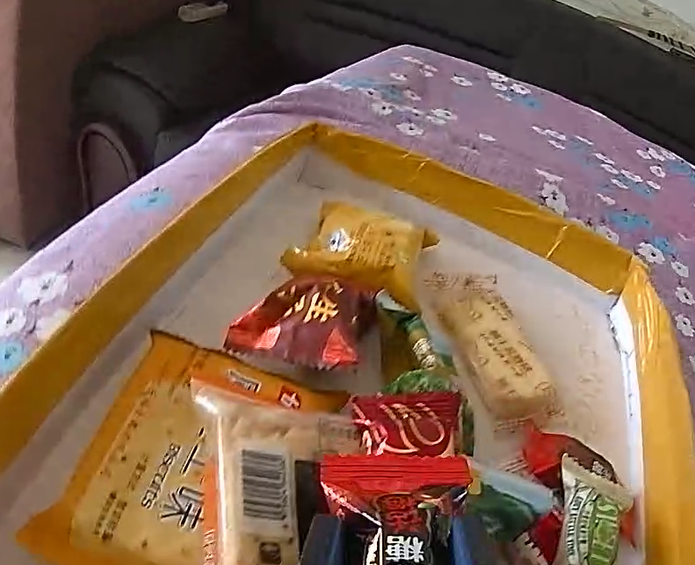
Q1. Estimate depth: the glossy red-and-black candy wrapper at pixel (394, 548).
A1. Roughly 11.4 centimeters

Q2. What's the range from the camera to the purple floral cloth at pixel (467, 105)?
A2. Roughly 57.9 centimeters

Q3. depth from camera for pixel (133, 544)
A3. Roughly 13.4 centimeters

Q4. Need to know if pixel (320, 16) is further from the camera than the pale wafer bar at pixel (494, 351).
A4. Yep

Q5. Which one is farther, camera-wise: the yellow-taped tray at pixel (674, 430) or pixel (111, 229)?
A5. Pixel (111, 229)

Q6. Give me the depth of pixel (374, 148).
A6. Roughly 32.8 centimeters

